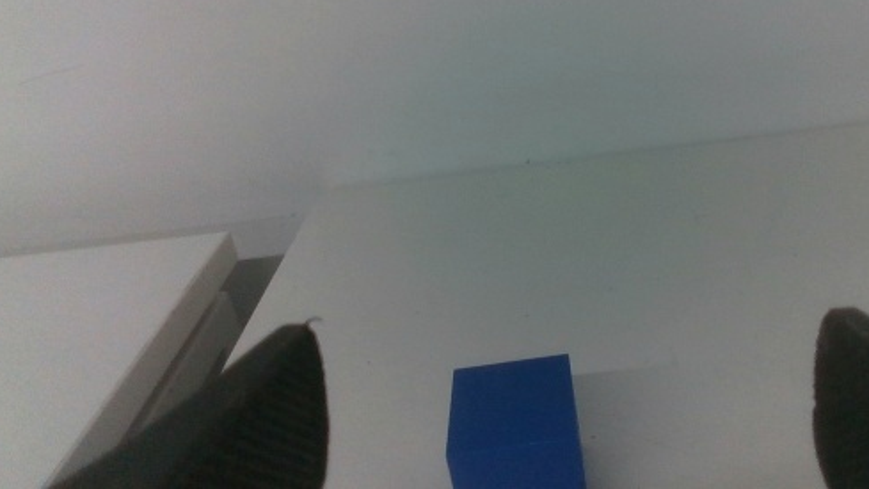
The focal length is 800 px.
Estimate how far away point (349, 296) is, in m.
0.512
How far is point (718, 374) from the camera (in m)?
0.398
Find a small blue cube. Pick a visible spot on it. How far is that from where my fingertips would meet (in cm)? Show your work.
Where the fingertips would meet: at (577, 366), depth ≈ 11.9 cm
Small blue cube: at (514, 420), depth ≈ 31.2 cm
Ahead = object depth − fingertip depth = 31.2 − 11.9 = 19.3 cm
Right of the fingertips ≈ -1.8 cm
Down from the fingertips ≈ 6.7 cm
Total distance = √(ahead² + right² + down²) = √(19.3² + (-1.8)² + 6.7²) = 20.5 cm
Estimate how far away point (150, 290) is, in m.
0.546
